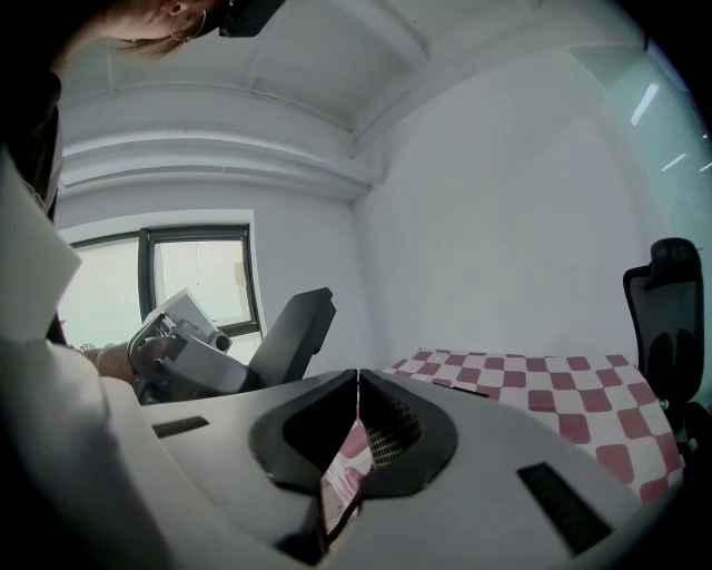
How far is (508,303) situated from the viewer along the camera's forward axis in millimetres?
825

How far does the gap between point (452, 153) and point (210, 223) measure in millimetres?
1982

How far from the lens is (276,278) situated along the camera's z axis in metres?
1.268

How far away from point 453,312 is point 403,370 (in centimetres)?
78.4

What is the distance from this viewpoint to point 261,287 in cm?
119.0

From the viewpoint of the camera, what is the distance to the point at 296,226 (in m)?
1.427

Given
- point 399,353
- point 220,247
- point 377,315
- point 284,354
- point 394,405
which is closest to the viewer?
point 394,405

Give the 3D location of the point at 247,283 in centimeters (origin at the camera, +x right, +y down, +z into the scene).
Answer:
(-97.1, -1.1, 133.1)

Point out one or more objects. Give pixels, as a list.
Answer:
- checked table [535,383]

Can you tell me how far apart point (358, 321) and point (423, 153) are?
1.664 metres

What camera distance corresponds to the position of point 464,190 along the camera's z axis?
0.940m

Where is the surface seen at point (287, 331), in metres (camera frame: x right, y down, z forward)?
(-0.053, 0.035, 0.119)

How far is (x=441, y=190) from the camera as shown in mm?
1068

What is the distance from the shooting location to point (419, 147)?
111.3 cm

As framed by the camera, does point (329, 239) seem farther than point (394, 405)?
Yes

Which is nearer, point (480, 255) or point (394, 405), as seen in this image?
point (394, 405)

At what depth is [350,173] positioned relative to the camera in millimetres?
1358

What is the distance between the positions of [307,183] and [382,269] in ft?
3.524
